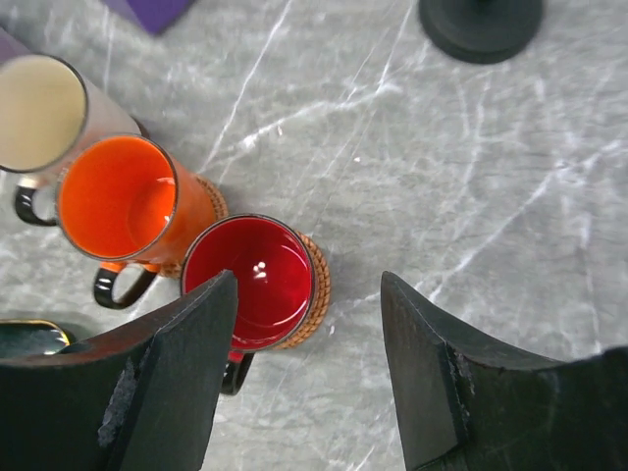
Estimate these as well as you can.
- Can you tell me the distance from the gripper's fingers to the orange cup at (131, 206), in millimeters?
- The distance from the fingertips to the orange cup at (131, 206) is 251 millimeters.
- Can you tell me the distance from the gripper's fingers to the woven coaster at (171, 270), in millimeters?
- The distance from the fingertips to the woven coaster at (171, 270) is 224 millimeters.
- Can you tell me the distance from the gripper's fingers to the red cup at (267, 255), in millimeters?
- The distance from the fingertips to the red cup at (267, 255) is 180 millimeters.
